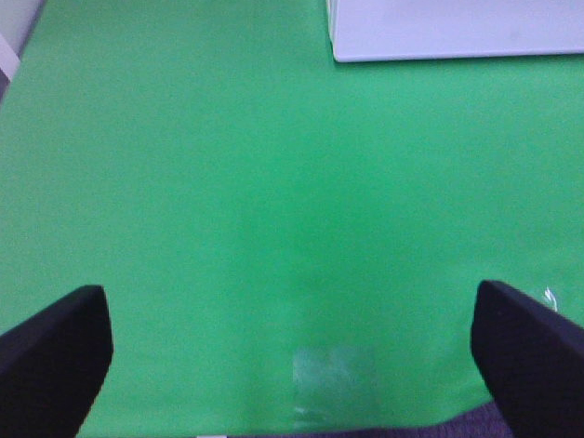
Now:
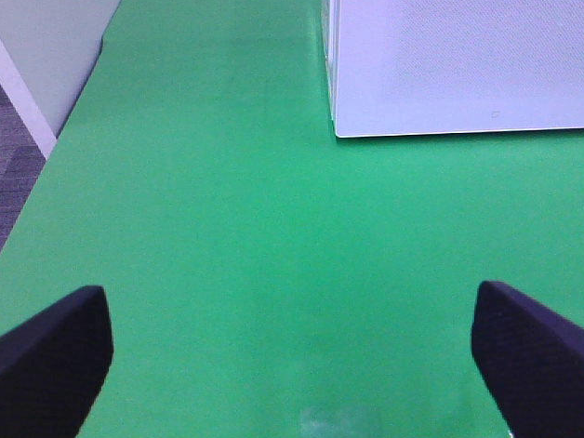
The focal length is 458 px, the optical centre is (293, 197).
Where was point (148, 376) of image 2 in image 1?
[135, 317]
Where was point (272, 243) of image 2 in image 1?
[263, 177]
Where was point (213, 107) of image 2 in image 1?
[195, 22]
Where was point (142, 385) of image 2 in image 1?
[129, 326]
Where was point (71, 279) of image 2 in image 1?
[47, 216]
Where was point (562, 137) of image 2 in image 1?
[579, 59]
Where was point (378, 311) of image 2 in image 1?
[374, 249]
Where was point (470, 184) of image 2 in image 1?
[477, 112]
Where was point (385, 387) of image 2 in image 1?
[380, 327]
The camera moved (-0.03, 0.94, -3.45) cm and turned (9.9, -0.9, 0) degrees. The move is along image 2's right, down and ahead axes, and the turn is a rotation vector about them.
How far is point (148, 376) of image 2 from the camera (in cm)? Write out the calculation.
In image 1: (135, 317)
Lens distortion: small
Without the rotation = (135, 317) rotated by (-9.9, 0.9, 0) degrees = (133, 406)
Shift in y = 406 − 376 = 30 px
Pixels from centre = 406 − 197 = 209 px
Depth = (focal length × move down − pixels from centre × move ahead) / shift = (458 × 0.94 − 209 × (-3.45)) / 30 = (430.52 − (-721.05)) / 30 = 1151.57 / 30 = 38.4 cm
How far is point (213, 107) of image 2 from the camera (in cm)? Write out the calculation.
In image 1: (195, 22)
Lens distortion: small
Without the rotation = (195, 22) rotated by (-9.9, 0.9, 0) degrees = (207, 108)
Shift in x = 207 − 213 = -6 px, too small to triangulate
Depth ≈ 61.8 cm
